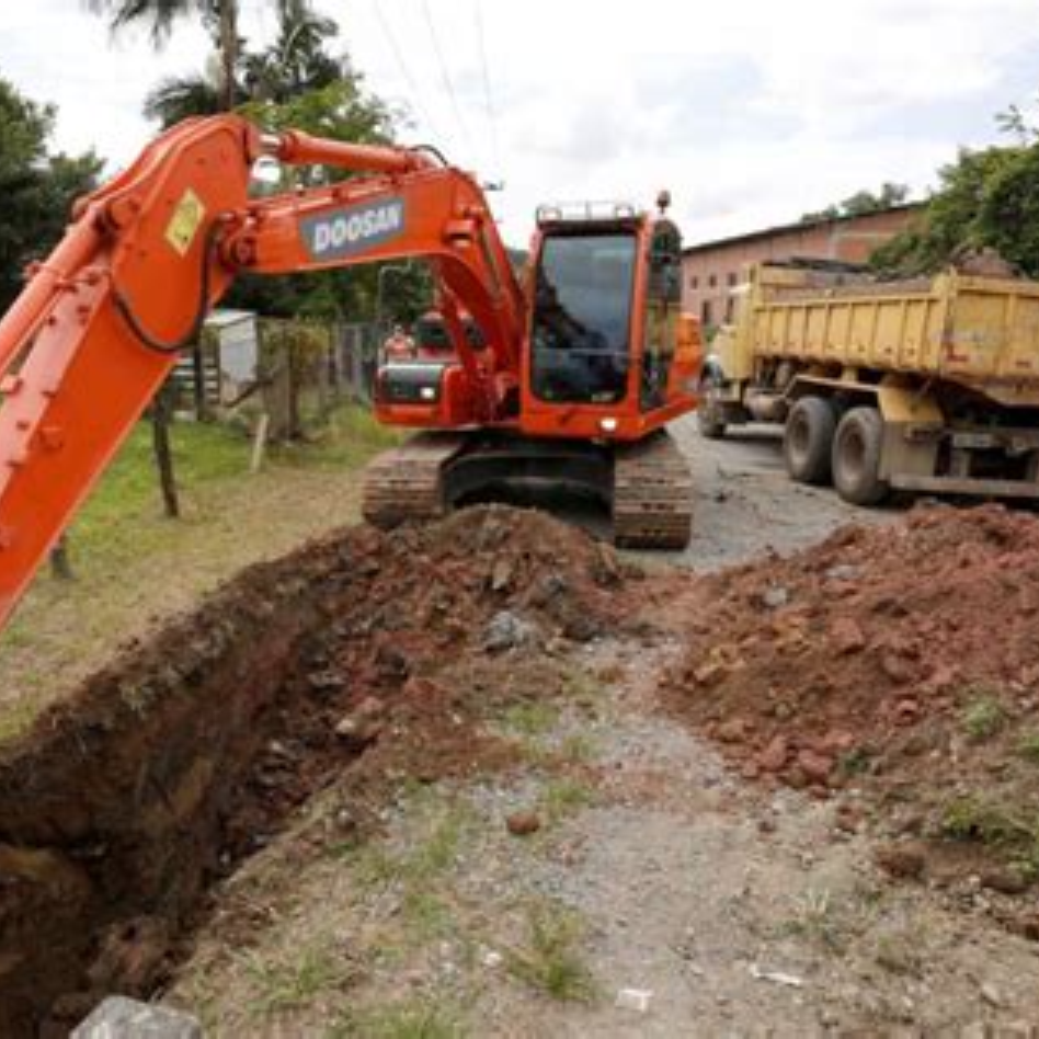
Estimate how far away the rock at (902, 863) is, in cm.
329.3
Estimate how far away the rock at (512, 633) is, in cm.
533.6
